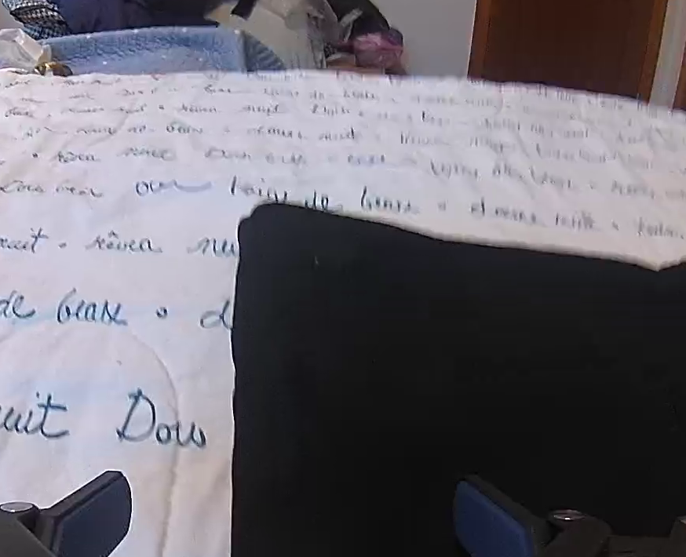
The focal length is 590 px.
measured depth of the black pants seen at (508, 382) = 0.202 m
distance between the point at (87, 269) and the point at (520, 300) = 0.215 m
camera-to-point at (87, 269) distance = 0.289 m
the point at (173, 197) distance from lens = 0.363 m
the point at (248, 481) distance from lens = 0.161 m
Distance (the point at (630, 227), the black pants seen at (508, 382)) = 0.238 m
